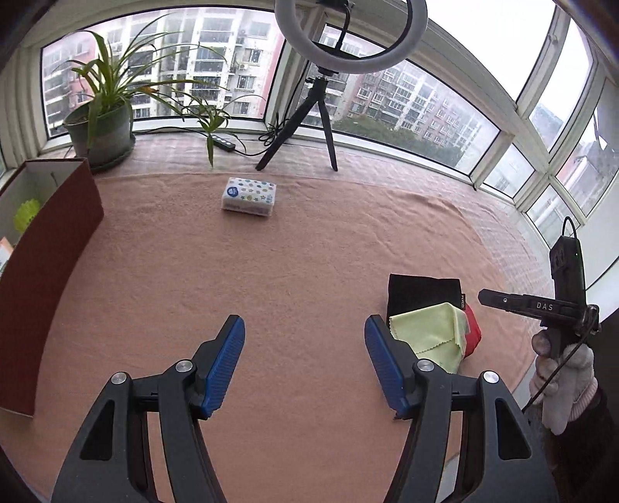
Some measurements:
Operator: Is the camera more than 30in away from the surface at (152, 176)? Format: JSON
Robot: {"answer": false}
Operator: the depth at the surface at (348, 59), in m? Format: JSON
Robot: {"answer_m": 0.296}
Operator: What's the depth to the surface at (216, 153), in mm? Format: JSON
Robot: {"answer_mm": 422}
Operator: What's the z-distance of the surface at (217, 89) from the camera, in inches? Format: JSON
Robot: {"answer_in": 16.3}
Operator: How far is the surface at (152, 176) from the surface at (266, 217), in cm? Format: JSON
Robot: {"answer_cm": 22.0}
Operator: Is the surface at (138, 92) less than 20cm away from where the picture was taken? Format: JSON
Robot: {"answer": false}
